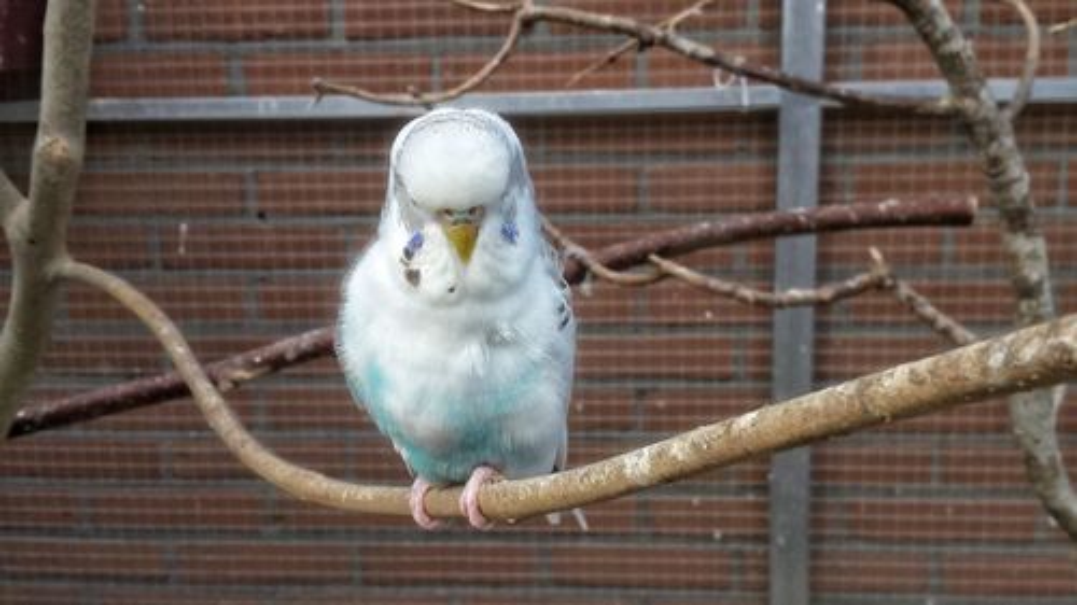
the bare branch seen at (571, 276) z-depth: 66.3 cm
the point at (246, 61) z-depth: 90.1 cm
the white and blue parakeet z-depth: 48.8 cm
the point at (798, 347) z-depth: 88.5 cm
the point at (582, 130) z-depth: 88.9 cm
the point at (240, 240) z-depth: 92.7 cm
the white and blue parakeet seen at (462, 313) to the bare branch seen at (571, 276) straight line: 18.0 cm
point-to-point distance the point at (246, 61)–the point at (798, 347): 35.1 cm
